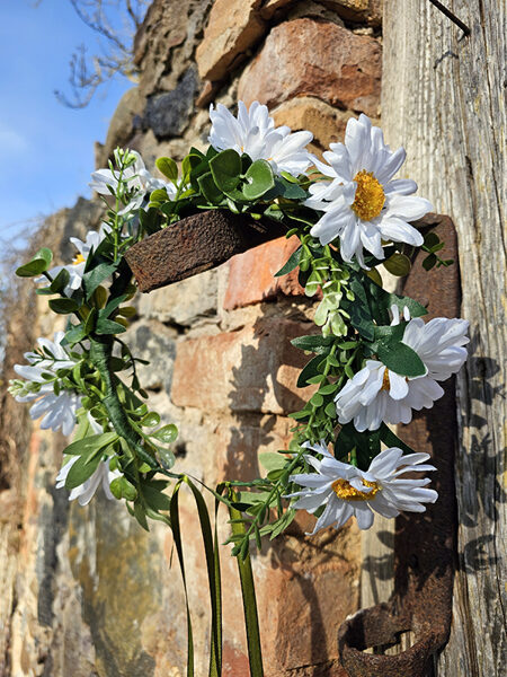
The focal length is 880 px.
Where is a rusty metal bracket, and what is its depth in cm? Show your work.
Position in the image: (423, 434)
Opposite edges: (247, 218), (446, 638)
Span in pixels = √((446 - 247)² + (638 - 218)²) = 465 px
Physical span ≈ 25.3 cm
Depth = focal length · physical span / span in pixels = 880 · 25.3 / 465 = 47.9 cm
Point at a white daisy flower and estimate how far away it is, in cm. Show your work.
Position in the image: (365, 195)
Opposite edges: (353, 119), (376, 257)
Span in pixels = √((376 - 353)² + (257 - 119)²) = 140 px
Physical span ≈ 6.4 cm
Depth = focal length · physical span / span in pixels = 880 · 6.4 / 140 = 40.2 cm
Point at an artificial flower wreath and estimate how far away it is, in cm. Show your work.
Position in the image: (344, 359)
Opposite edges: (42, 427), (434, 237)
Span in pixels = √((434 - 42)² + (427 - 237)²) = 436 px
Physical span ≈ 21.5 cm
Depth = focal length · physical span / span in pixels = 880 · 21.5 / 436 = 43.4 cm
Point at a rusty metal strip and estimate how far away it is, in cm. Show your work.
Position in the image: (195, 246)
Opposite edges: (131, 267), (276, 223)
Span in pixels = √((276 - 131)² + (267 - 223)²) = 152 px
Physical span ≈ 7.6 cm
Depth = focal length · physical span / span in pixels = 880 · 7.6 / 152 = 44.0 cm
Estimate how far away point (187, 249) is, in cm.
43.7
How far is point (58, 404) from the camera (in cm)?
52.7
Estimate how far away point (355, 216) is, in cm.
40.5
